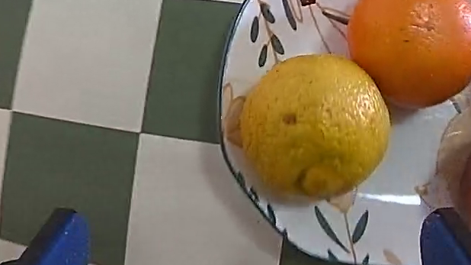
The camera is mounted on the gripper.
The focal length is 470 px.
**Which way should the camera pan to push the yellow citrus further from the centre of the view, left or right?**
Left

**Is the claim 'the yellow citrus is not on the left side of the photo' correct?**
Yes

